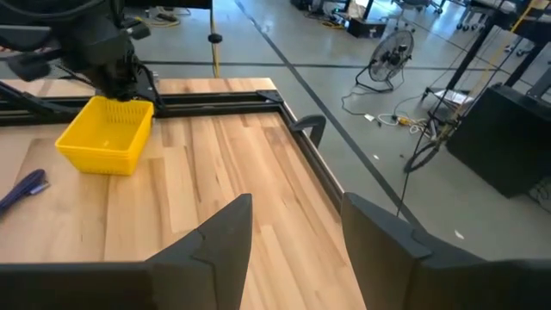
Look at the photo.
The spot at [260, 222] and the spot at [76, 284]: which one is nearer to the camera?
The spot at [76, 284]
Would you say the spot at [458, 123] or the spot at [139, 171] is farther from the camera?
The spot at [458, 123]
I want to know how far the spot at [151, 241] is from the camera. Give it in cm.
41.8 cm
